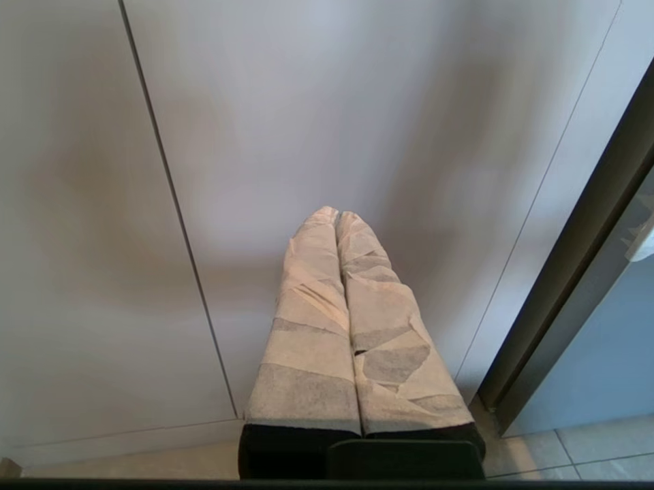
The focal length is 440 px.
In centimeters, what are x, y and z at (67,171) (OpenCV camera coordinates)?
(-26.3, -7.5, 43.4)

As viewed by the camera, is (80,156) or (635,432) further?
(635,432)

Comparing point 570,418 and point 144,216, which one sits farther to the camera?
point 570,418

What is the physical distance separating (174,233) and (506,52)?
40.0 centimetres

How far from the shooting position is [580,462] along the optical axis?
99.7cm

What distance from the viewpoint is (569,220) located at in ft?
2.31

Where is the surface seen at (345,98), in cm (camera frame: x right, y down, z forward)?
(1.6, -14.5, 44.6)

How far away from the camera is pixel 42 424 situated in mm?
763

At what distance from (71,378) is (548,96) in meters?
0.76

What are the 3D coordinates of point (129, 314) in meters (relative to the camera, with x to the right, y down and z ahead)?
(-0.274, 0.096, 0.600)

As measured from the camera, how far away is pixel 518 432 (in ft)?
3.27

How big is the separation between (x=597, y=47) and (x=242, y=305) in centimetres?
51.1

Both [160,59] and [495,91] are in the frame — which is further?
[495,91]

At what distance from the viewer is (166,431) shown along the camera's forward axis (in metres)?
0.87

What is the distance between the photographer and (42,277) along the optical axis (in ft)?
1.71

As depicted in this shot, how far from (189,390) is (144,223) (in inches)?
15.61

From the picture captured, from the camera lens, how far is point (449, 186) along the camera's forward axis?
55.7 cm

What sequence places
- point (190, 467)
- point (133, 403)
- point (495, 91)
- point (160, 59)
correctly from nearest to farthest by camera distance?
point (160, 59) < point (495, 91) < point (133, 403) < point (190, 467)

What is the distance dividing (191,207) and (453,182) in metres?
0.31

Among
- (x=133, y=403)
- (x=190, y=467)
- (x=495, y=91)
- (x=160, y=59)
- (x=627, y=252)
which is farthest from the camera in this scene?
(x=190, y=467)

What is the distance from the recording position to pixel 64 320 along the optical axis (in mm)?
582

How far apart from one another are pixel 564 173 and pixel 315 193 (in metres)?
0.32

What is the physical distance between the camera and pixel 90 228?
0.49 metres
